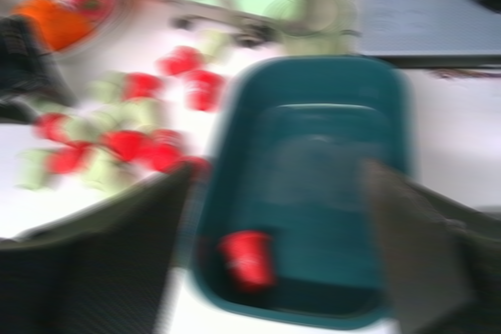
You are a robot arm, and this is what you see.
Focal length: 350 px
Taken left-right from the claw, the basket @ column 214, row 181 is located 5.0 centimetres left.
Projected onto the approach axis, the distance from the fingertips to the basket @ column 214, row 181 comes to 7.6 centimetres.
